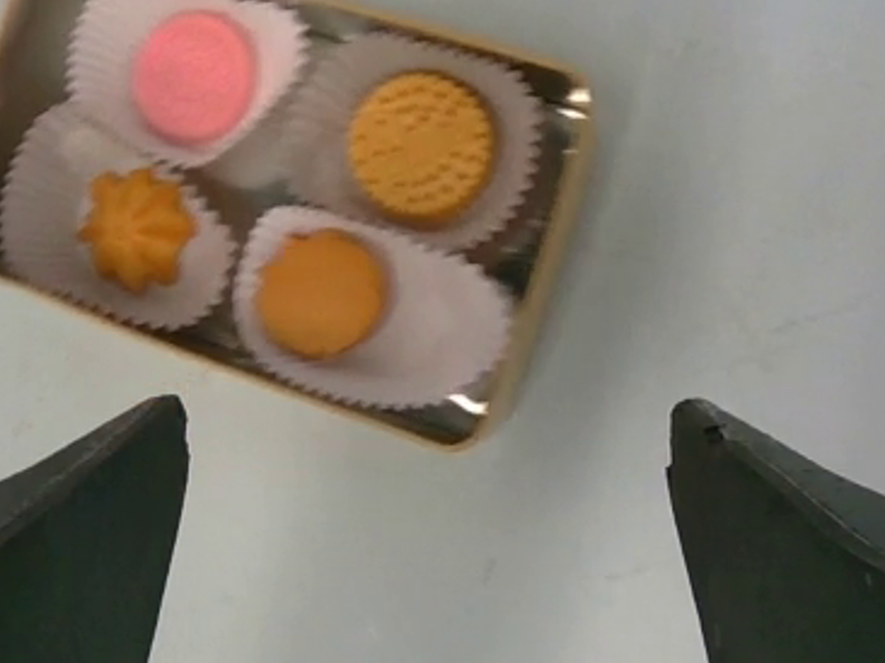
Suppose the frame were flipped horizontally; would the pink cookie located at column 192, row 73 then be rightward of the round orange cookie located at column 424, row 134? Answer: yes
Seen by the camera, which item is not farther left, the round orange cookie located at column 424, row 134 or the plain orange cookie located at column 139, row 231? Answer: the round orange cookie
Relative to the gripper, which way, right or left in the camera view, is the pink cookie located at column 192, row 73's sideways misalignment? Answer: left
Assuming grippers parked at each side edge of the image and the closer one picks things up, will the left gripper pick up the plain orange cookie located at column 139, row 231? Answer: yes
